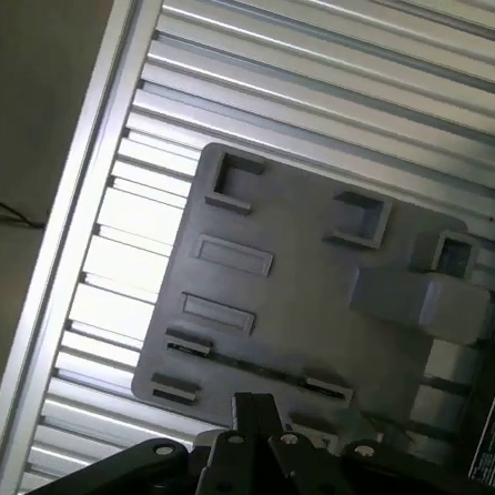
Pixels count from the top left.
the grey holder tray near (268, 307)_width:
21.6 cm
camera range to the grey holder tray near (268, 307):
33.7 cm
